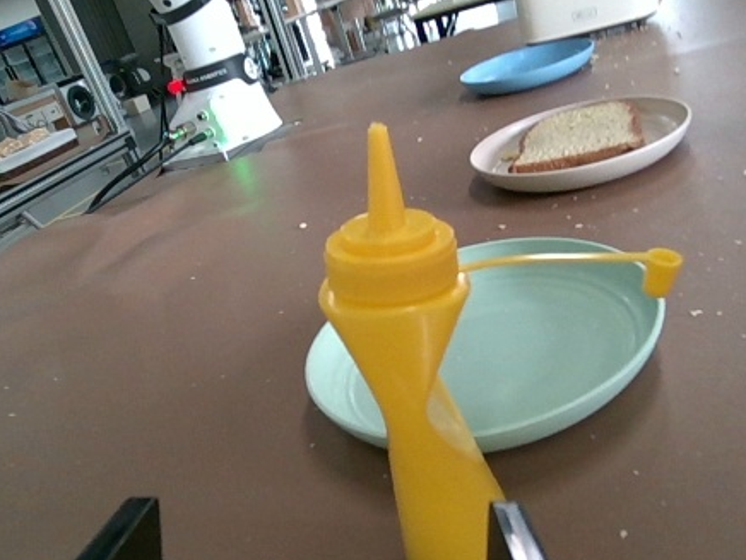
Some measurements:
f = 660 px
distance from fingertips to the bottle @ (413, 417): 41mm
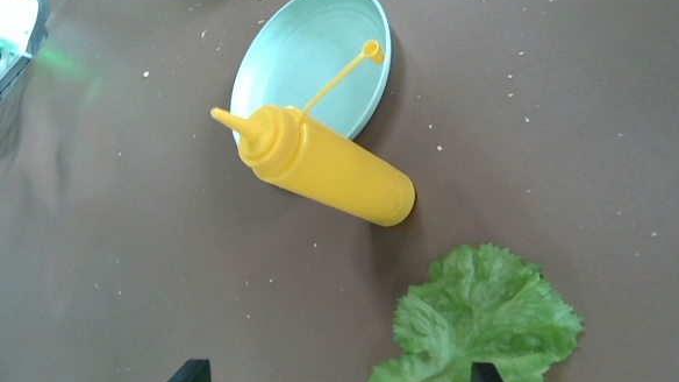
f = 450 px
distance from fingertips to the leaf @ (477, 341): 163mm
